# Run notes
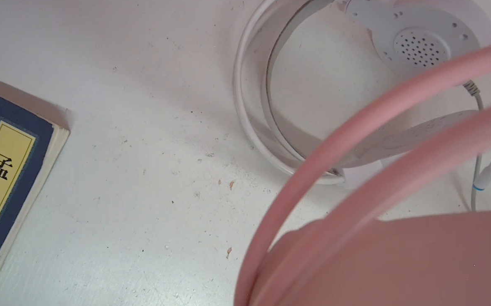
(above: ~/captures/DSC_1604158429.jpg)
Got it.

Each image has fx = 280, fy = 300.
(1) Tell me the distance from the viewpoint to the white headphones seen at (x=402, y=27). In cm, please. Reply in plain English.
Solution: I'd estimate 26.8 cm.
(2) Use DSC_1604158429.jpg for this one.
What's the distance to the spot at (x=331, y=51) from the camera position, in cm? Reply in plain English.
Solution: That's 31.1 cm.
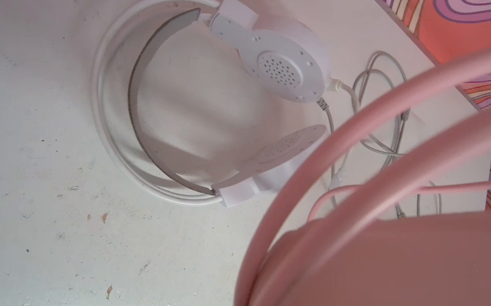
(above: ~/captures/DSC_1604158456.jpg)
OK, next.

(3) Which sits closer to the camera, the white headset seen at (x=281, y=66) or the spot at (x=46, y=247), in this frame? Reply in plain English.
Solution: the spot at (x=46, y=247)
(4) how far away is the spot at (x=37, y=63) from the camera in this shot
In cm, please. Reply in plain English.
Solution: Its depth is about 23.0 cm.
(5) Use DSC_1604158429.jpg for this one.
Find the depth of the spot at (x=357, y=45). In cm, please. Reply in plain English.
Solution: I'd say 31.8 cm.
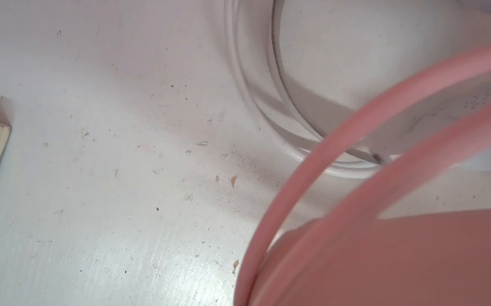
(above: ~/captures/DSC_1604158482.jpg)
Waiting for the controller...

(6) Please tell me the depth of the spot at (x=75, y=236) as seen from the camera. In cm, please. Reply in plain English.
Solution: Estimated at 19.6 cm.
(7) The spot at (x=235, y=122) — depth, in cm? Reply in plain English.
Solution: Maybe 20.9 cm.
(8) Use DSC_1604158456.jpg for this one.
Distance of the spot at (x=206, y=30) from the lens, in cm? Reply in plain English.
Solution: Maybe 31.1 cm.
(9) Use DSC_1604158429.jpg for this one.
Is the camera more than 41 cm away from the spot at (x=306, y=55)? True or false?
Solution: false
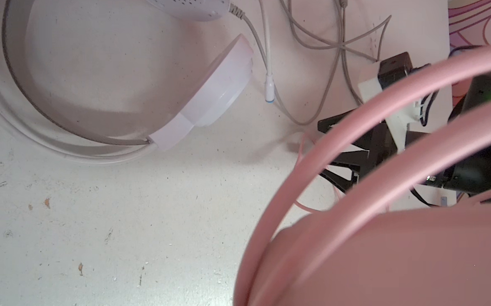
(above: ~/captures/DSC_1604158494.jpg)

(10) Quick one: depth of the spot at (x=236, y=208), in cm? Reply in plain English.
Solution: I'd estimate 34.5 cm.
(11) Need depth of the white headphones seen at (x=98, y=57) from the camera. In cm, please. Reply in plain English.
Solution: About 27.5 cm from the camera.
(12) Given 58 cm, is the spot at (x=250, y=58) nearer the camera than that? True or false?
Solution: true
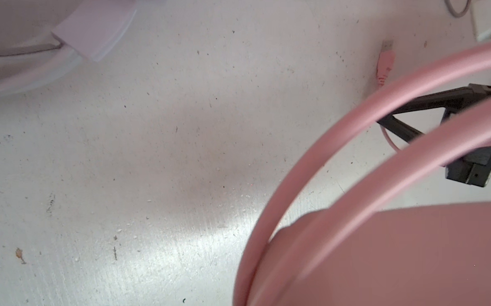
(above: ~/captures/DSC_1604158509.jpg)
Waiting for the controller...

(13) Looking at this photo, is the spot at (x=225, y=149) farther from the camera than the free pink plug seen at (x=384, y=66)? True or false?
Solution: false
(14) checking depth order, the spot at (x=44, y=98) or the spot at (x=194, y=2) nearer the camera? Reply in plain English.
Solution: It's the spot at (x=44, y=98).
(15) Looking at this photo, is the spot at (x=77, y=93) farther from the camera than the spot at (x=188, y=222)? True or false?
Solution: false
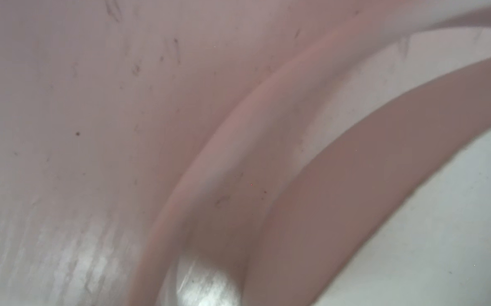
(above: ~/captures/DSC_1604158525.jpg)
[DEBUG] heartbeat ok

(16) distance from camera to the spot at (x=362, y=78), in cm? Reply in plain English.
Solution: The depth is 9.0 cm.
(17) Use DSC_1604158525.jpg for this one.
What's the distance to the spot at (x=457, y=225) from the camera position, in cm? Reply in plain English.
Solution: Approximately 10.7 cm.
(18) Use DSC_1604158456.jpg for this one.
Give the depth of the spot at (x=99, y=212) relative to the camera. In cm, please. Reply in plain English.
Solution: It's 24.6 cm away.
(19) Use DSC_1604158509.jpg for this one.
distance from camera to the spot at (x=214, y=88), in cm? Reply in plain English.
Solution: The depth is 23.2 cm.
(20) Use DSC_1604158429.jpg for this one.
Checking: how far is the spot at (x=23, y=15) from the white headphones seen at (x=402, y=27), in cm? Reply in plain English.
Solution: Just about 33.7 cm.
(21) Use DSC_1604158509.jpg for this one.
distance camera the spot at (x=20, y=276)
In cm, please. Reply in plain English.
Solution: 17.5 cm or so.
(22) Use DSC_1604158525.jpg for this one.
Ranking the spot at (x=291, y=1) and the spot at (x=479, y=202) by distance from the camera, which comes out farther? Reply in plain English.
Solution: The farther one is the spot at (x=479, y=202).
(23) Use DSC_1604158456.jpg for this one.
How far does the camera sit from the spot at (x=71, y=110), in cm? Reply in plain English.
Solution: Around 24.0 cm.
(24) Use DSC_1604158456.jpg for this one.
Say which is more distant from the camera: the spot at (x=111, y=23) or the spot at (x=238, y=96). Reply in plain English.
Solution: The spot at (x=238, y=96) is further away.
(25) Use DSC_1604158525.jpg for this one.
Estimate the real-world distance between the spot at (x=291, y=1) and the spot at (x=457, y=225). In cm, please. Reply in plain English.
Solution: I'd say 9.8 cm.
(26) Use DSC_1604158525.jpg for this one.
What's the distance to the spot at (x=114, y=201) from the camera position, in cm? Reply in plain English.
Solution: 8.5 cm from the camera.
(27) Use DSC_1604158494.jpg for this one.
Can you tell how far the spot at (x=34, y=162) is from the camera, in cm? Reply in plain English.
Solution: Estimated at 24.0 cm.
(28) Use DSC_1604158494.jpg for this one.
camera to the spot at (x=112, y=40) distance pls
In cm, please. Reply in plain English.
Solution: Somewhere near 28.3 cm.
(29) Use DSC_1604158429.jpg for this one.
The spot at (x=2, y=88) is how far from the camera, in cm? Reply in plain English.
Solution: It's about 23.9 cm away.
